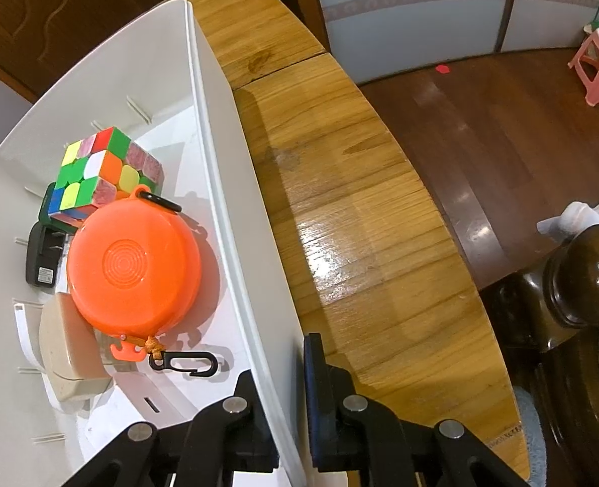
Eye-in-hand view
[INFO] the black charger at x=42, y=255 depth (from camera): 19.6 cm
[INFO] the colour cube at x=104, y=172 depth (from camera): 15.4 cm
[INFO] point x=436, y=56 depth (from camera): 91.3 cm
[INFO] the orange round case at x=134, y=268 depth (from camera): 13.5 cm
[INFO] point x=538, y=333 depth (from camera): 28.9 cm
